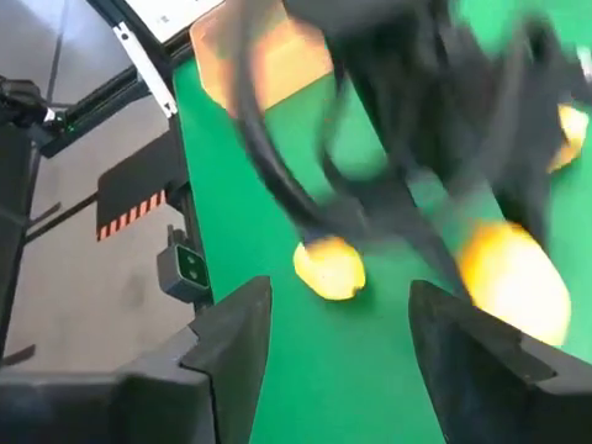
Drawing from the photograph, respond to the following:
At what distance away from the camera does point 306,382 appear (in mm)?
323

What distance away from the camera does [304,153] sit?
45.1 cm

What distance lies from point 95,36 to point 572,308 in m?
3.68

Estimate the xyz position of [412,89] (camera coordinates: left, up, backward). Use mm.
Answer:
(-55, 63, -188)

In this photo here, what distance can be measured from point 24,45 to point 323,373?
445.2 centimetres

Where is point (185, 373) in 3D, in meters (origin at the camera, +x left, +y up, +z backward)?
(0.016, -0.022, -0.058)

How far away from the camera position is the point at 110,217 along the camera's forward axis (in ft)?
6.71

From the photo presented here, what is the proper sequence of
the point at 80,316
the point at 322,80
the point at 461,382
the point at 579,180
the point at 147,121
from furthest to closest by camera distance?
1. the point at 147,121
2. the point at 80,316
3. the point at 322,80
4. the point at 579,180
5. the point at 461,382

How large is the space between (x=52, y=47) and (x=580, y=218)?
4102mm

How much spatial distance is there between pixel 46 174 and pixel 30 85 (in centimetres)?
229.0

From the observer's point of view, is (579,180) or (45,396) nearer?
(45,396)

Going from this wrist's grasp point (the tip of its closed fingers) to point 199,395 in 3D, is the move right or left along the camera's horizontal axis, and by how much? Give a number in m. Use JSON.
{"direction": "left", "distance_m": 0.025}

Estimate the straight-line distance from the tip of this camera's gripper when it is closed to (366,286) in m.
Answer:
0.24

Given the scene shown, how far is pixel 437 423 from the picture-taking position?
26.8 cm

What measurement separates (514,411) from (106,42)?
349.4 cm

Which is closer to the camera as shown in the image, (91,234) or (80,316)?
(80,316)

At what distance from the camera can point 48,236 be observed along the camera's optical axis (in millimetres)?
2219

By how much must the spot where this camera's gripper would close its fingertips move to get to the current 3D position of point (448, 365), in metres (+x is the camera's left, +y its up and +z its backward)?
(-0.019, -0.011, 0.027)

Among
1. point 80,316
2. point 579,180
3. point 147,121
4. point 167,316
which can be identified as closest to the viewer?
point 579,180

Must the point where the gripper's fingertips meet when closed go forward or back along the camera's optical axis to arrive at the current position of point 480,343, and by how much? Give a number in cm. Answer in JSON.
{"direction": "back", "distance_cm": 3.9}

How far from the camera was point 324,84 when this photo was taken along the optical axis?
19.47 inches

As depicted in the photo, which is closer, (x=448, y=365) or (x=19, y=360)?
(x=448, y=365)

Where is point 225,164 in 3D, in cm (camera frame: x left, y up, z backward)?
(8.8, 7.1, -50.1)

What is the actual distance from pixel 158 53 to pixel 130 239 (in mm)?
1387

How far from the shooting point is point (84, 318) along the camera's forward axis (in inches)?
68.96

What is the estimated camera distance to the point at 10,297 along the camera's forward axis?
207.7 cm

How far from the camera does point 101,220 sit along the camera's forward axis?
2066mm
